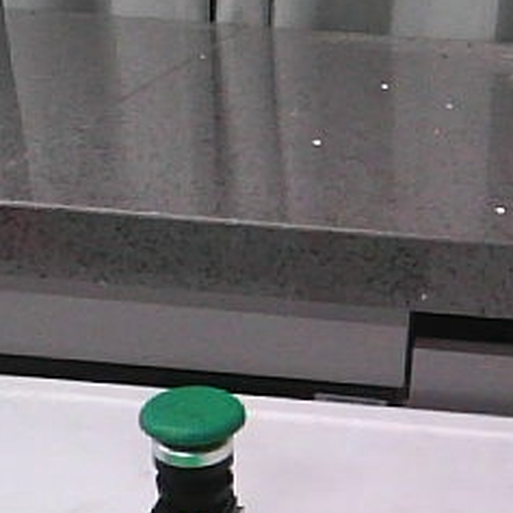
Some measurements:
Q1. Estimate depth: the green button at (187, 416). Measure in mm. Format: JSON
A1. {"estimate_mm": 382}

Q2. Set the gripper width for the green button at (187, 416): how wide is it? Measure in mm. Format: JSON
A2. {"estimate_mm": 36}

